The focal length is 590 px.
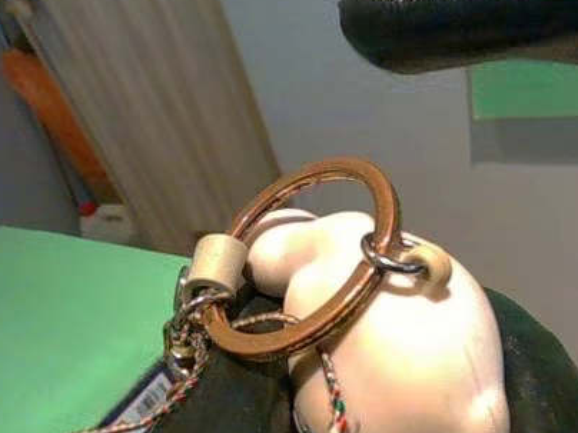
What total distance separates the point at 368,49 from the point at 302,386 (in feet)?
0.16

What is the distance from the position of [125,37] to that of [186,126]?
170mm

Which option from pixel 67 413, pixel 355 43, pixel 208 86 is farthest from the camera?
pixel 208 86

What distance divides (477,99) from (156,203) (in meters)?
0.75

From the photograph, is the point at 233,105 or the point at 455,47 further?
the point at 233,105

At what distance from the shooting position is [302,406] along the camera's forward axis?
2.61 inches

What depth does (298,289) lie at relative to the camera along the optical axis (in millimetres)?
71

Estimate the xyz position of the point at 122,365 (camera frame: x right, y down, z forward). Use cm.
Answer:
(-14.4, 13.0, 50.8)

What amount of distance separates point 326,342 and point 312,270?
1.1 centimetres

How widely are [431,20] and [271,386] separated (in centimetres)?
5.3

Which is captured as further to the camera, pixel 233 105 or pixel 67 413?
pixel 233 105

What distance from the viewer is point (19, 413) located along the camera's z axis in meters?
0.50

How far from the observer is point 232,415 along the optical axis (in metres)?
0.06

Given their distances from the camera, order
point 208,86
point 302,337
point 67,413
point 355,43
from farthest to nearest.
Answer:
point 208,86
point 67,413
point 355,43
point 302,337

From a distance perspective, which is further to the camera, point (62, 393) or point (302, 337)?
point (62, 393)

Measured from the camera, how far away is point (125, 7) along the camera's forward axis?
0.95m

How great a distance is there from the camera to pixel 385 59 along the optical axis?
3.33 inches

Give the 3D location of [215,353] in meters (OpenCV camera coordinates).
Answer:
(-0.009, 0.017, 0.072)

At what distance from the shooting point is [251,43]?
0.75 meters

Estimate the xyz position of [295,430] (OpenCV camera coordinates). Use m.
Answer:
(0.001, 0.025, 0.067)

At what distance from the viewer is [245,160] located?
3.389 ft

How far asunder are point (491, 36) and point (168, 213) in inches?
45.60

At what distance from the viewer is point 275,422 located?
0.06 m
